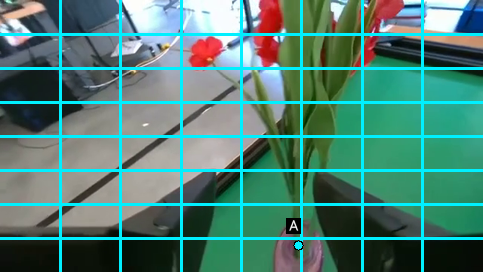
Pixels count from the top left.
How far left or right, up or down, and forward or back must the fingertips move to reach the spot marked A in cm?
Right: 3.7 centimeters, then down: 10.3 centimeters, then forward: 6.8 centimeters.
